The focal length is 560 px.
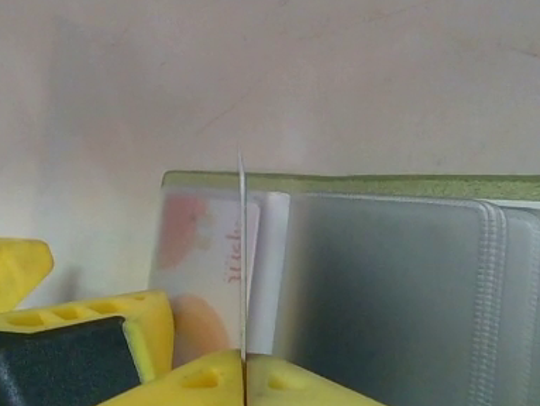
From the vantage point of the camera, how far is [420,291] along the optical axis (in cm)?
12.4

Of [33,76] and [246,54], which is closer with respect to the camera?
[246,54]

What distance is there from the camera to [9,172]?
1.176 feet

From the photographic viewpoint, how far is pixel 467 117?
0.13m

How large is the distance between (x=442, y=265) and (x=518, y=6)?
58mm

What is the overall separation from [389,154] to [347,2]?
4.8 cm

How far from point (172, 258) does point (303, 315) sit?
5.7cm

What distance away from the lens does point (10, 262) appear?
24.2 cm

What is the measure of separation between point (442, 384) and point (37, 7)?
13.55 inches

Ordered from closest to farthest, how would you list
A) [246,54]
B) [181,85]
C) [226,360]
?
1. [226,360]
2. [246,54]
3. [181,85]

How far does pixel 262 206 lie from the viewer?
6.14 inches

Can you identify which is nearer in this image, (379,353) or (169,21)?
(379,353)

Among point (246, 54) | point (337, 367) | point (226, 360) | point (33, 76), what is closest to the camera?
point (226, 360)

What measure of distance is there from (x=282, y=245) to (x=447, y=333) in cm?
5.2

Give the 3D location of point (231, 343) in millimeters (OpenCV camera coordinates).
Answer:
(-11, 39, 157)

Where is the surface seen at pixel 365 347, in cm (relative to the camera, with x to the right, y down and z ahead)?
(2.2, 3.3, 13.1)

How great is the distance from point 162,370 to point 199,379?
0.277 ft

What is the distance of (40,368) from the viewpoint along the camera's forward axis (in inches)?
5.15

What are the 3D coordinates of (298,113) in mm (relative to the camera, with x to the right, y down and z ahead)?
(8, -27, 165)

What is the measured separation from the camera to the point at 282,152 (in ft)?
0.55

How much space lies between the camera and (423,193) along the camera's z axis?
131mm

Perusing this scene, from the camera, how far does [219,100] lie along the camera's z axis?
19.4 centimetres

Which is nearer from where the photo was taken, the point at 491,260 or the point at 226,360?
the point at 226,360
